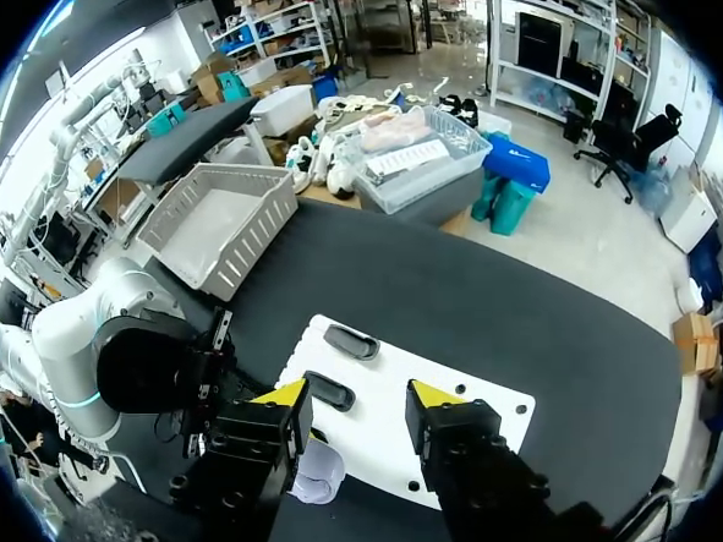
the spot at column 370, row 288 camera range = 13.6 inches
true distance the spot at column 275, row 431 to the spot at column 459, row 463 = 2.3 inches
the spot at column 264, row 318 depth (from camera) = 13.6 inches
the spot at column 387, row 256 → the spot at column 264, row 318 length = 7.7 inches
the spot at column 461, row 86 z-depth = 98.4 inches
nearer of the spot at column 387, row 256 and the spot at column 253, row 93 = the spot at column 387, row 256
